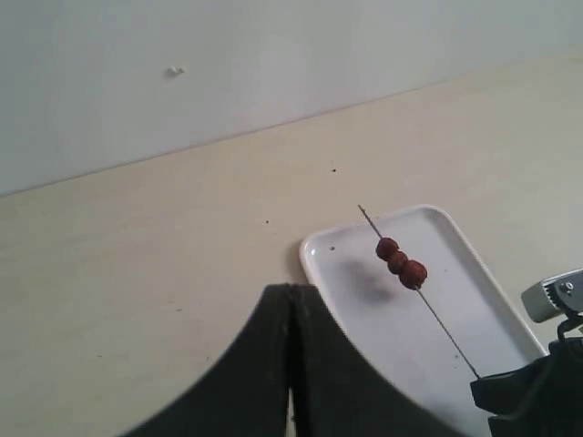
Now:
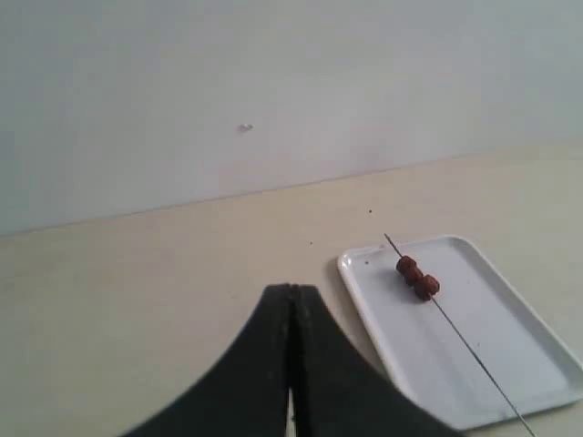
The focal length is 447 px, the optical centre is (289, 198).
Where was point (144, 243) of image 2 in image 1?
[57, 232]
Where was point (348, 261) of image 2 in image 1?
[312, 251]
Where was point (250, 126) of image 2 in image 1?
[180, 70]
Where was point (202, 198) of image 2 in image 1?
[127, 158]
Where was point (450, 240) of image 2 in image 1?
[425, 212]
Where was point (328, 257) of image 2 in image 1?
[288, 242]
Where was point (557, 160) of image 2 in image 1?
[541, 87]
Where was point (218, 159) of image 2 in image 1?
[141, 114]
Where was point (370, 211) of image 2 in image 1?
[334, 169]
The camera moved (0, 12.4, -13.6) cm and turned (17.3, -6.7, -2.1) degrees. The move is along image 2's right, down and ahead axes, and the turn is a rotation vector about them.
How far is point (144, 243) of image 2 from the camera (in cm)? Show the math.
In image 1: (57, 232)
Lens distortion: small
Corrected for the turn = (57, 232) rotated by (-17.3, 6.7, 2.1) degrees = (104, 362)
Parallax in y = 362 - 243 = 119 px
Pixels from centre = 362 - 198 = 164 px
Depth = (focal length × move down - pixels from centre × move ahead) / parallax = (447 × 12.4 - 164 × (-13.6)) / 119 = (5542.8 - (-2230.4)) / 119 = 7773.2 / 119 = 65.3 cm
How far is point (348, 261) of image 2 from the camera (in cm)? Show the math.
In image 1: (312, 251)
Lens distortion: small
Corrected for the turn = (312, 251) rotated by (-17.3, 6.7, 2.1) degrees = (365, 401)
Parallax in y = 401 - 261 = 140 px
Pixels from centre = 401 - 198 = 203 px
Depth = (focal length × move down - pixels from centre × move ahead) / parallax = (447 × 12.4 - 203 × (-13.6)) / 140 = (5542.8 - (-2760.8)) / 140 = 8303.6 / 140 = 59.3 cm
